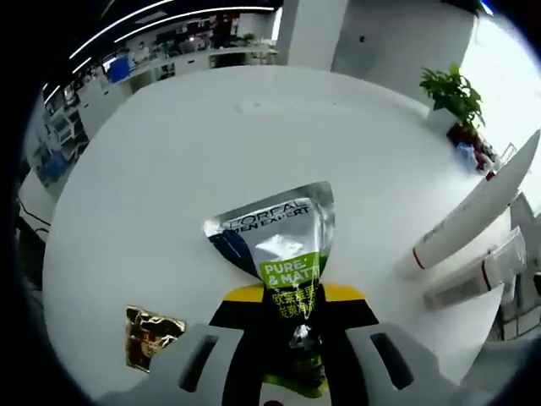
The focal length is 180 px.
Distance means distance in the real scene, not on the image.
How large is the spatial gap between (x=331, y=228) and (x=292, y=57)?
2.592 metres

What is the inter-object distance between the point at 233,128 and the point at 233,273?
8.75 inches

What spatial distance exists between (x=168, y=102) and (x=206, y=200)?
38.3 centimetres

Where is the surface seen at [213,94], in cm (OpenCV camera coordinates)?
(-18.8, -28.8, 35.7)

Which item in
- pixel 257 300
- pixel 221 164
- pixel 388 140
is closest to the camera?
pixel 257 300

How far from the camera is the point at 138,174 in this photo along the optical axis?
18.0 cm

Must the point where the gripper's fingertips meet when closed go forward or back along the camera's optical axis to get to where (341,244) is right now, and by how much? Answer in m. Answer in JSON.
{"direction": "forward", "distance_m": 0.040}

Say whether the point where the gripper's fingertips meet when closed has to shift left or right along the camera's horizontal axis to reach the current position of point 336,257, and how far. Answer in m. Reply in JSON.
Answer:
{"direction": "right", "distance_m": 0.048}

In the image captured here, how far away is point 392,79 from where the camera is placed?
171.5cm

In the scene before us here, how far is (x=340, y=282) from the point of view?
141 mm

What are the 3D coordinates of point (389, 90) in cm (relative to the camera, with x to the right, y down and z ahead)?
(69.1, -80.4, 87.3)

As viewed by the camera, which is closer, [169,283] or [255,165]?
[169,283]

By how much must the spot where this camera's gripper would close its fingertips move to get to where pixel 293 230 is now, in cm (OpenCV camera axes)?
(0.7, -3.5, 0.1)

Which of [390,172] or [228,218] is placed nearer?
[228,218]

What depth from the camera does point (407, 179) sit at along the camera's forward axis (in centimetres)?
25.1

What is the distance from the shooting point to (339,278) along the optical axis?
144 millimetres

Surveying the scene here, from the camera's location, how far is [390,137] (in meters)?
0.338

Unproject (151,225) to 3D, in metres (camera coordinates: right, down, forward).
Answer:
(-0.141, 0.018, 0.145)

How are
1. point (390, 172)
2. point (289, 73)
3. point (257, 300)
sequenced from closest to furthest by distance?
point (257, 300) < point (390, 172) < point (289, 73)

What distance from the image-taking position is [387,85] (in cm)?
184.5

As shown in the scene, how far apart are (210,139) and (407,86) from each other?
274.5 centimetres

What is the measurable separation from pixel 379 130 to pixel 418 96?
2.384 meters

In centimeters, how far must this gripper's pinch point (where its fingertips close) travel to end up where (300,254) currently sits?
2.6

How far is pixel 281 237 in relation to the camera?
0.121 meters

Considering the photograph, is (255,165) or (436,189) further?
(436,189)

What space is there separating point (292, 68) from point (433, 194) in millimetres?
820

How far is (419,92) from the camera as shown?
1510 mm
